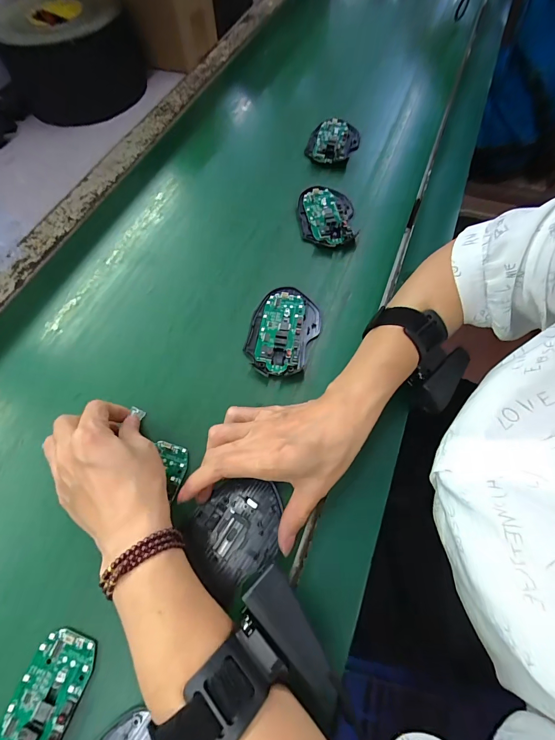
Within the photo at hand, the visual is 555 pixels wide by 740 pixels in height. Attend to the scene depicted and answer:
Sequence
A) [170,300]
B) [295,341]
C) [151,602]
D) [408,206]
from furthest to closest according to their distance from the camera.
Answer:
[408,206], [170,300], [295,341], [151,602]

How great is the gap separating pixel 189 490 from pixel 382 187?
0.718 meters

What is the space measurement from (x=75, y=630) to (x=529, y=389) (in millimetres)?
375

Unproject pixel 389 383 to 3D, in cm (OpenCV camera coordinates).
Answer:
(9.3, 1.1, 28.5)

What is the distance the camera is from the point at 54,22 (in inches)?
21.65

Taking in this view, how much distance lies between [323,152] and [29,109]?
473 millimetres

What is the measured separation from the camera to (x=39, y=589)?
0.277 meters

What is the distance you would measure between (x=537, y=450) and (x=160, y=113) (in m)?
0.690

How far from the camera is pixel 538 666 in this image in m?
0.172

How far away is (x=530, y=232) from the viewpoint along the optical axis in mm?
264

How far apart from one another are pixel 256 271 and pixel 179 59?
56.6 centimetres

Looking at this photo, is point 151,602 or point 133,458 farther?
point 133,458

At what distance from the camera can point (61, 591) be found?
27.7 centimetres

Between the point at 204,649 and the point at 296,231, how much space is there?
16.69 inches

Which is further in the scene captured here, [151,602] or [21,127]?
[21,127]

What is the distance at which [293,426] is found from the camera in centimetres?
27.8

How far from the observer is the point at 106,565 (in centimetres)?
22.2

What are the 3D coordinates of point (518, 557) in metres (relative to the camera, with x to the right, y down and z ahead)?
(0.130, 0.101, 0.185)

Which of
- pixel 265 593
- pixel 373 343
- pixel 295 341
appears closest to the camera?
pixel 265 593

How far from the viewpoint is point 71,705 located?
24.4cm

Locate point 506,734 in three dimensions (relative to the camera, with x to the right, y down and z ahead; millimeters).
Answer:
(132, 209, 198)

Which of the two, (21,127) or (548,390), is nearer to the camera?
(548,390)

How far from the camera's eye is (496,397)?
0.246 meters
